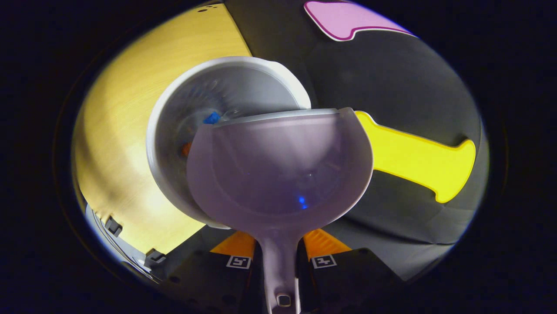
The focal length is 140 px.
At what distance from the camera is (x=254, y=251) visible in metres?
0.080

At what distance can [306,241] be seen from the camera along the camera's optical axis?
93 millimetres

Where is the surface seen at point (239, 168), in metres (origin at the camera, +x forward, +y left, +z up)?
(0.166, 0.049, -0.011)

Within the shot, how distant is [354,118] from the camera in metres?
0.144

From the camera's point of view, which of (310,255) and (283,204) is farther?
(283,204)

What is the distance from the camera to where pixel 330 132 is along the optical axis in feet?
0.529

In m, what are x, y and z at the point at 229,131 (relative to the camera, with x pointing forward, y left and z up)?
(0.167, 0.063, 0.041)

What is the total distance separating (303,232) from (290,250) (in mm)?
23

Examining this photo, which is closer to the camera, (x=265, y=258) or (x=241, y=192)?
(x=265, y=258)

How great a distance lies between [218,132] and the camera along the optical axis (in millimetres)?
168

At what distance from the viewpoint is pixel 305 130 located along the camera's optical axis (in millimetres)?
162

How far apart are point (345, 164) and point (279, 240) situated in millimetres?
117

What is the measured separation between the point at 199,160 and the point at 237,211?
0.082 meters

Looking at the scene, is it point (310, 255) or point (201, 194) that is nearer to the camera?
point (310, 255)

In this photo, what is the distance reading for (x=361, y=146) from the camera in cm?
13.5

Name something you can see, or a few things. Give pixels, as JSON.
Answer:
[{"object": "orange scrap", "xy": [186, 149]}, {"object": "blue scrap", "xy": [212, 118]}, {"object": "pan", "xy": [279, 170]}]

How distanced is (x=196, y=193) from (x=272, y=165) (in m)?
0.094

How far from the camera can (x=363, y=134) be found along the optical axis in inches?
5.25
